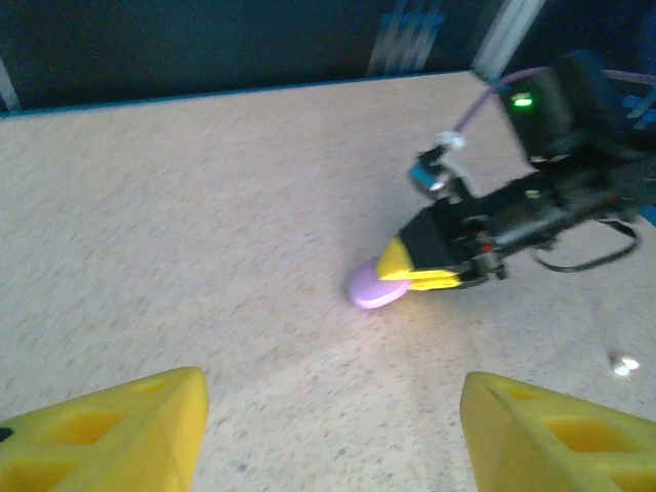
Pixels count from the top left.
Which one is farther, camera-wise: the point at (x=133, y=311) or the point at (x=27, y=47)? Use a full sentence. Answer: Measured from the camera, the farther of the point at (x=133, y=311) and the point at (x=27, y=47) is the point at (x=27, y=47).
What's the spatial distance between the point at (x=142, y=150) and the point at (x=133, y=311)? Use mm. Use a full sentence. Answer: The 3D distance between the point at (x=142, y=150) and the point at (x=133, y=311) comes to 200 millimeters.
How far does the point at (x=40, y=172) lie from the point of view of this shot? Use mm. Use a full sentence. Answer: The distance between the camera and the point at (x=40, y=172) comes out to 388 millimeters.
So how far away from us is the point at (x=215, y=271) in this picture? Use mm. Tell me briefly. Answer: The point at (x=215, y=271) is at a depth of 364 millimeters.
